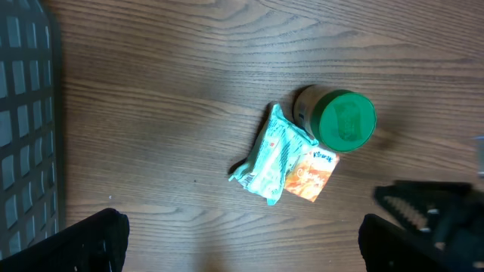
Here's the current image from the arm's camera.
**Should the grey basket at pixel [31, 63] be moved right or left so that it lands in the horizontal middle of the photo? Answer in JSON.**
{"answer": "right"}

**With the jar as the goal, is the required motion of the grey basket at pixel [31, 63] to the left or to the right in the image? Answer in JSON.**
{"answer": "right"}

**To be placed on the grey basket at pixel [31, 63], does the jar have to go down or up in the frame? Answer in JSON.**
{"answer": "up"}

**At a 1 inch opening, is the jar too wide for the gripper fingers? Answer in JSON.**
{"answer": true}

